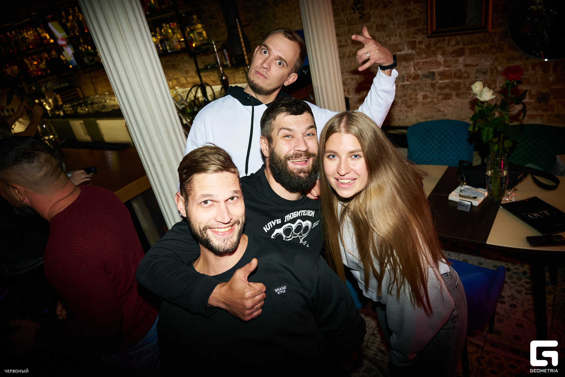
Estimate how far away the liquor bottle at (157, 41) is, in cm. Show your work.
Opposite edges: (153, 32), (160, 53)
Physical size ≈ 28.2 cm
Size in the image = √((160 − 153)² + (53 − 32)²) = 22 px
Focal length ≈ 380 px
Depth = focal length × physical size ÷ size in the image = 380 × 28.2 ÷ 22 = 487.1 cm
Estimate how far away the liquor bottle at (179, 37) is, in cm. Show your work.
Opposite edges: (174, 22), (183, 48)
Physical size ≈ 32.2 cm
Size in the image = √((183 − 174)² + (48 − 22)²) = 28 px
Depth = focal length × physical size ÷ size in the image = 380 × 32.2 ÷ 28 = 437.0 cm
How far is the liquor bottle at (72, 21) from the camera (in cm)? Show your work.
Opposite edges: (69, 8), (78, 35)
Physical size ≈ 40.8 cm
Size in the image = √((78 − 69)² + (35 − 8)²) = 28 px
Depth = focal length × physical size ÷ size in the image = 380 × 40.8 ÷ 28 = 553.7 cm
